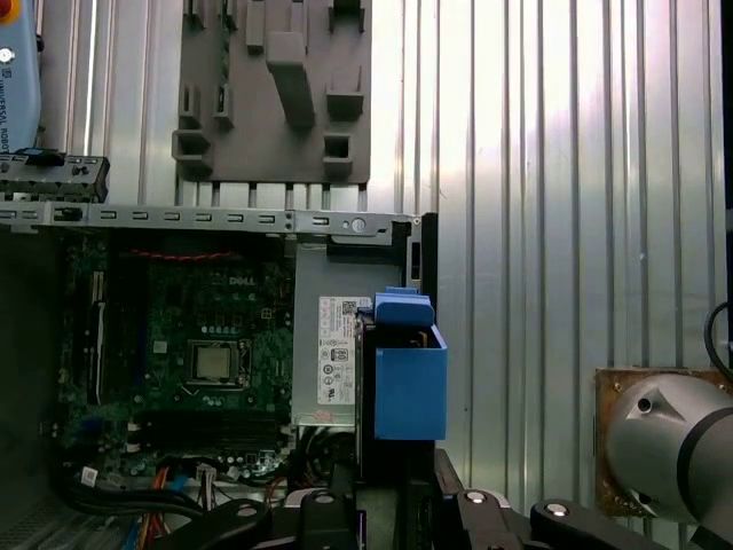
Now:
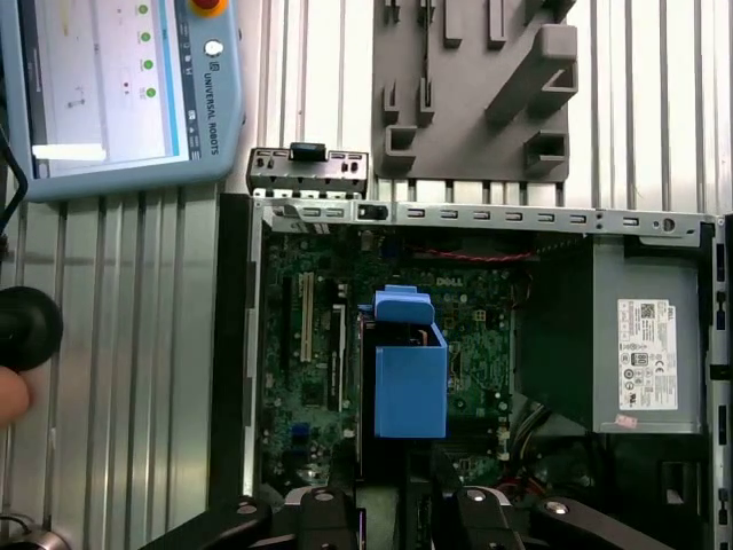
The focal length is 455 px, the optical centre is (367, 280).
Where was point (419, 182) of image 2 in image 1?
[223, 185]
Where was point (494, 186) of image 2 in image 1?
[297, 187]
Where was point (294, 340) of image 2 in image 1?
[86, 337]
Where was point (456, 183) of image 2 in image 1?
[259, 185]
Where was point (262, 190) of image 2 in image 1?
[3, 194]
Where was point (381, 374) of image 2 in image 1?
on the gripper
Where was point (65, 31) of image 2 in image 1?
out of view
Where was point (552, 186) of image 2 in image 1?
[355, 187]
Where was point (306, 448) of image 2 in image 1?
[98, 441]
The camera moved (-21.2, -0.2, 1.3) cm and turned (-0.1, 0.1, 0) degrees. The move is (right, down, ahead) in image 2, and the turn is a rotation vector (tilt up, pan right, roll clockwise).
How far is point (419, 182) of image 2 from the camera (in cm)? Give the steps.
Match in image 1: (223, 185)
Lens distortion: small
With the camera's turn undone = (223, 185) rotated by (0.1, -0.1, 0) degrees = (222, 184)
Disparity in x = 222 − 419 = -197 px
Pixels from centre = 222 − 367 = -145 px
Depth = (focal length × move right − pixels from centre × move ahead) ÷ disparity = (455 × (-21.2) − (-145) × 1.3) ÷ (-197) = (-9646 − (-188.5)) ÷ (-197) = -9457.5 ÷ (-197) = 48.0 cm
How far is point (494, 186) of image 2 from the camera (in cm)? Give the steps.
Match in image 1: (297, 187)
Lens distortion: small
With the camera's turn undone = (297, 187) rotated by (0.1, -0.1, 0) degrees = (296, 186)
Disparity in x = 296 − 494 = -198 px
Pixels from centre = 296 − 367 = -71 px
Depth = (focal length × move right − pixels from centre × move ahead) ÷ disparity = (455 × (-21.2) − (-71) × 1.3) ÷ (-198) = (-9646 − (-92.3)) ÷ (-198) = -9553.7 ÷ (-198) = 48.3 cm
